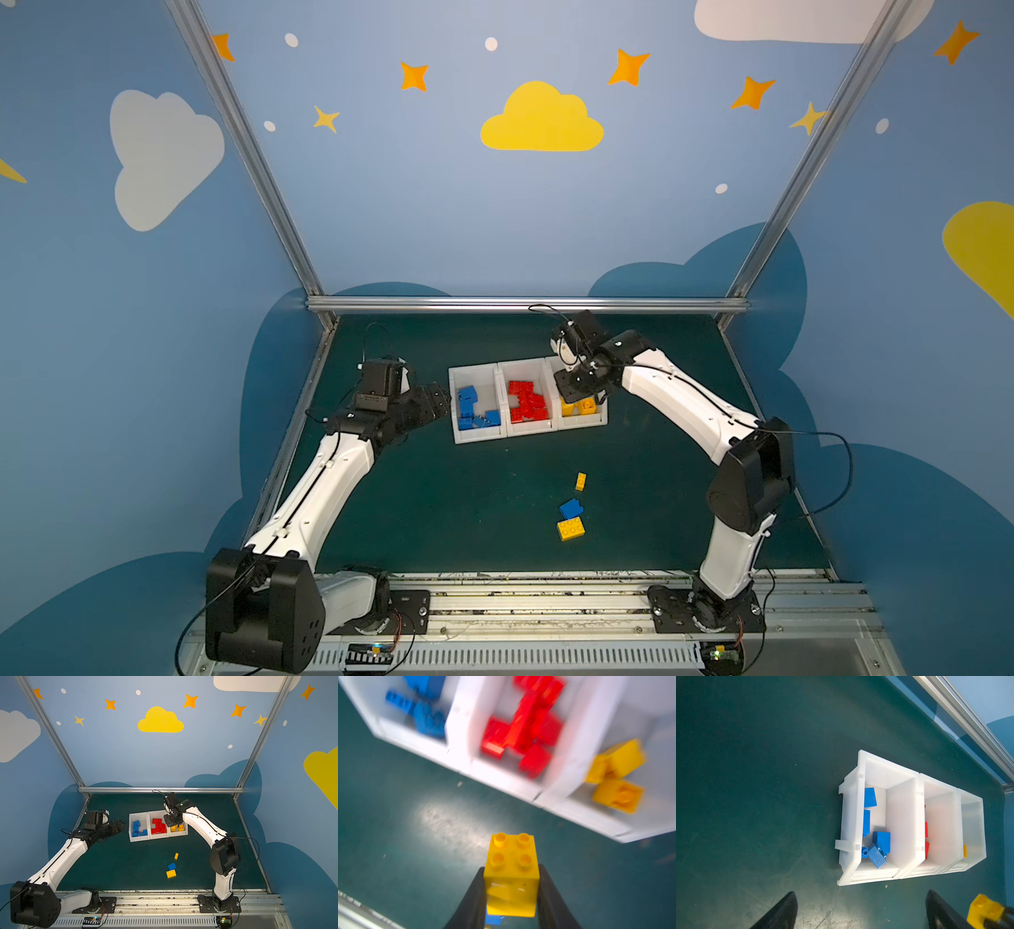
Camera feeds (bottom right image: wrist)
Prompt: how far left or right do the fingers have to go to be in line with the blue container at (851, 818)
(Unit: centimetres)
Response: 1.1 left

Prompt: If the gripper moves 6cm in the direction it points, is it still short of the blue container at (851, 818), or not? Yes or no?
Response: Yes

